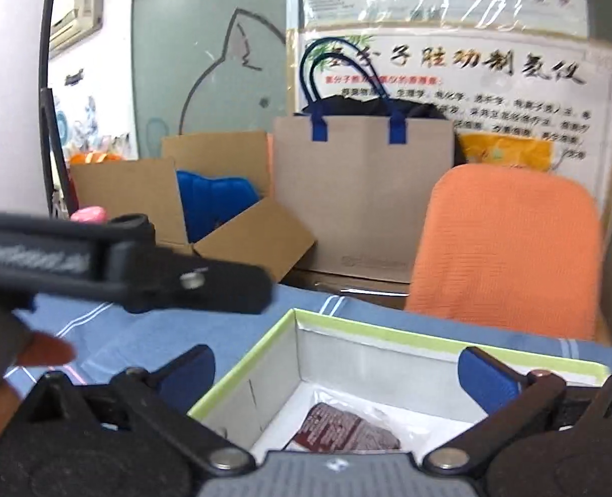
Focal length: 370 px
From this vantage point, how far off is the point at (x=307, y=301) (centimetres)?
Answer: Depth: 50.0 centimetres.
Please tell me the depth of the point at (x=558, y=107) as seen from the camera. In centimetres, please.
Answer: 73.9 centimetres or so.
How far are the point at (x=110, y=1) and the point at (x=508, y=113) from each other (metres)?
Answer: Somewhere around 1.784 metres.
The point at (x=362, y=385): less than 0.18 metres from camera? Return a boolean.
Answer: false
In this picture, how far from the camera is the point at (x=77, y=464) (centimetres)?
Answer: I'd estimate 4.6 centimetres.
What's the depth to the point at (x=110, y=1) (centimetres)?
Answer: 133.5 centimetres, roughly.
